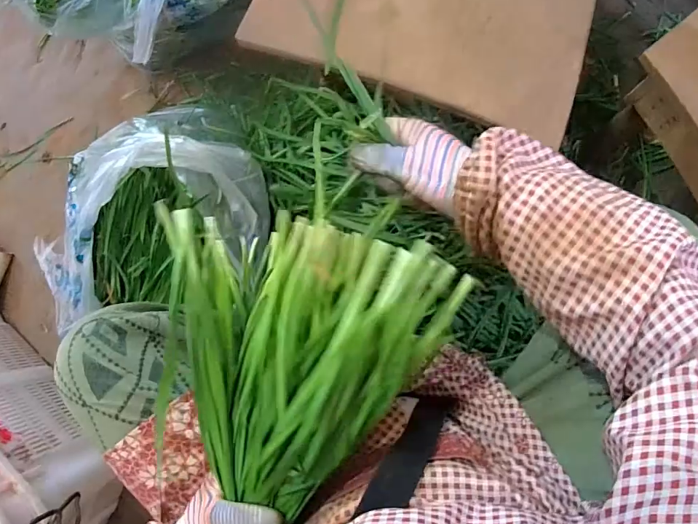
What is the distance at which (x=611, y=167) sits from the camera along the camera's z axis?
70.8 cm

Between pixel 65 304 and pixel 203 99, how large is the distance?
0.492 metres

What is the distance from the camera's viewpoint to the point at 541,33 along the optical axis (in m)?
0.386

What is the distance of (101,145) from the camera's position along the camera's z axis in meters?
0.758

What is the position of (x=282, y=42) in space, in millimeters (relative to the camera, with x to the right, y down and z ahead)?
(-63, -228, 421)

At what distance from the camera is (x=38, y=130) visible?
93.8 cm

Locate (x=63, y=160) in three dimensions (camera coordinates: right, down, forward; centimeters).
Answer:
(-68.4, -25.9, 91.0)

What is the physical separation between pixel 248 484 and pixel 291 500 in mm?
35

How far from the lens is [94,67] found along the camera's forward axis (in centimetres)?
91.1

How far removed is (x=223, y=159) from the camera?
2.137 feet

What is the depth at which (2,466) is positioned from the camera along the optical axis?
51.4 centimetres

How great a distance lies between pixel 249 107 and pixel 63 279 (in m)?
0.493

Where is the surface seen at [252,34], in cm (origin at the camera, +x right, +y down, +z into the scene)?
(-9.6, -24.5, 42.8)

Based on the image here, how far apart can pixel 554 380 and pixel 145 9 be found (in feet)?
2.328

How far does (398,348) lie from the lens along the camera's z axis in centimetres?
29.3

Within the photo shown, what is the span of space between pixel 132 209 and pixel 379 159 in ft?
1.926

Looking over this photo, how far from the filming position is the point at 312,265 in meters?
0.301
